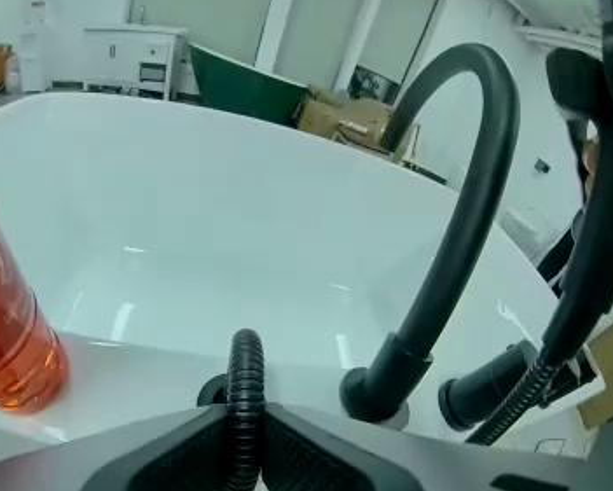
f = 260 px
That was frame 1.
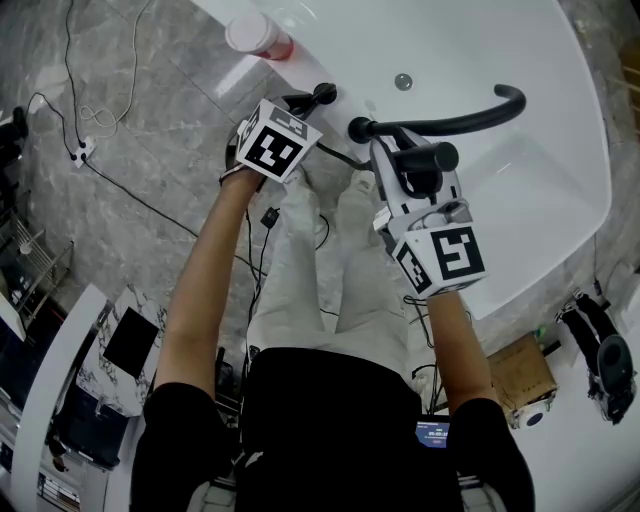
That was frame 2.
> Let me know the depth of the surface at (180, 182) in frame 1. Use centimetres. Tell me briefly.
Looks like 65.7 cm.
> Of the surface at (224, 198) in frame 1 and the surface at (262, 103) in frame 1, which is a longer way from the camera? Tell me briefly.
Farther: the surface at (262, 103) in frame 1
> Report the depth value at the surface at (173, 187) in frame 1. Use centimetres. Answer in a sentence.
Its depth is about 65.6 cm.
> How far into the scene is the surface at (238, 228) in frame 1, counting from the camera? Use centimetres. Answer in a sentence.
It's about 76.1 cm away.
